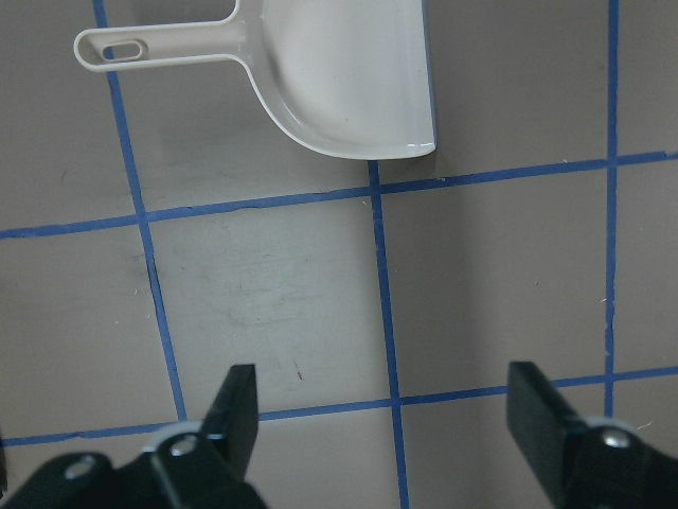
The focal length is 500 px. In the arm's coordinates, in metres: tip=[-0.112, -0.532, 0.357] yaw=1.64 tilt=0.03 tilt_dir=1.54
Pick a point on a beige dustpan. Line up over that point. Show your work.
Beige dustpan: at (350, 73)
Spot straight below the gripper: (357, 219)
Error right in the picture: about -0.005 m
Error up in the picture: about 0.141 m
Picture right, in the arm's axes = (cos(yaw), sin(yaw)) = (cos(1.64), sin(1.64)) = (-0.069, 0.998)
Picture up, in the arm's axes = (-sin(yaw), cos(yaw)) = (-0.998, -0.069)
Move = error right * picture right + error up * picture up = -0.005 * (-0.069, 0.998) + 0.141 * (-0.998, -0.069) = (-0.140, -0.015) m
Goal = tip + move = (-0.112, -0.532) + (-0.140, -0.015) = (-0.252, -0.547) m
Length of the move = sqrt((-0.140)^2 + (-0.015)^2) = 0.141 m
Already lined up (within 0.02 m)? 0.141 >= 0.02, so no
